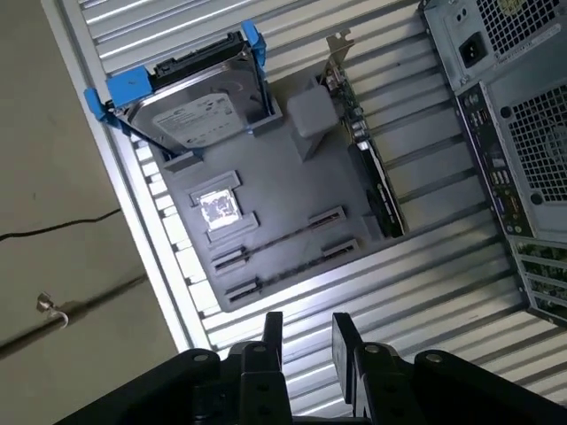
Is point (x=73, y=263) more than 490 millimetres from where the picture was taken?
Yes.

What's farther from the viewpoint: point (x=392, y=396) or point (x=146, y=251)?
Point (x=146, y=251).

How far is point (x=368, y=244) from point (x=146, y=251)?
239 millimetres.

the depth at point (x=413, y=237)?
380 millimetres.

Please tell me the depth of point (x=368, y=244) as seen from the camera.
373 millimetres.

camera to point (x=380, y=278) distance pls
380 millimetres.

i need the depth for point (x=303, y=306)
381 millimetres.

